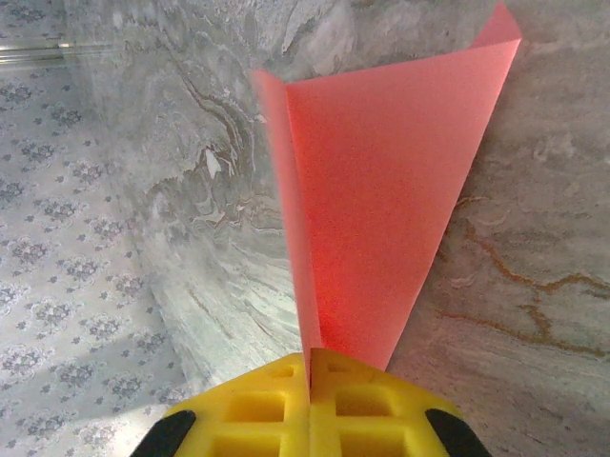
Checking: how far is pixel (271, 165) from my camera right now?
The depth is 170 millimetres.
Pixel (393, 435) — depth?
58 millimetres from the camera.
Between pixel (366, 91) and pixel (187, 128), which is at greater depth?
The farther one is pixel (187, 128).
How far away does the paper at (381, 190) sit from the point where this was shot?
Somewhere near 107 millimetres.
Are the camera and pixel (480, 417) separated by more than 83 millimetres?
Yes
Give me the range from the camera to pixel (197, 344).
Approximately 473 millimetres.
